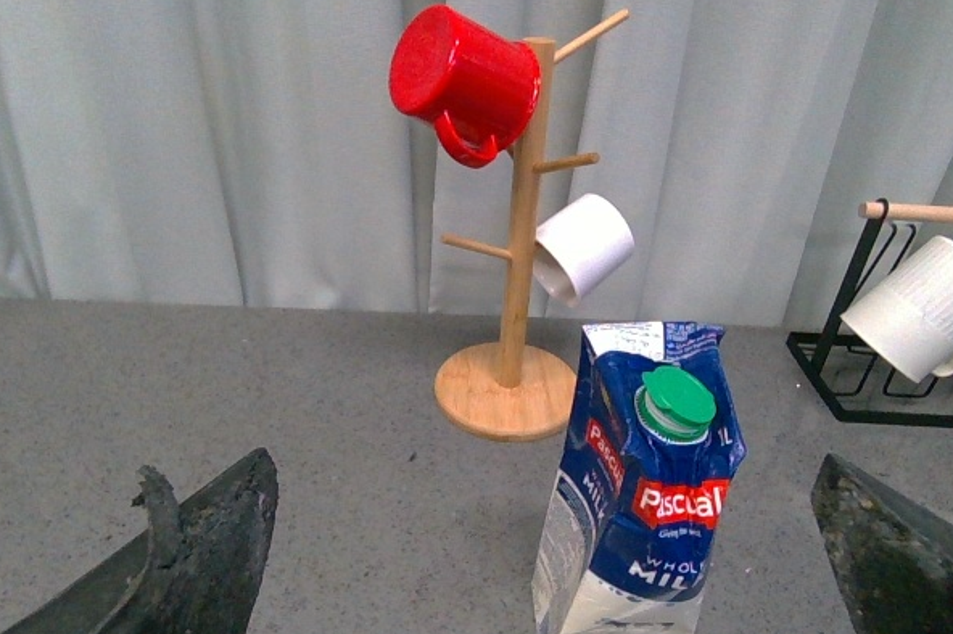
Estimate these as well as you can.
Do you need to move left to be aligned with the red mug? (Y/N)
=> Y
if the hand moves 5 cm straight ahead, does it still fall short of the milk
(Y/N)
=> Y
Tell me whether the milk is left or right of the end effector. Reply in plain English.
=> Relative to my fingers, the milk is on my right.
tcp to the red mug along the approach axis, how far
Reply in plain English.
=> Along the gripper's pointing direction, the red mug lies ahead of the fingertips by 32.1 cm.
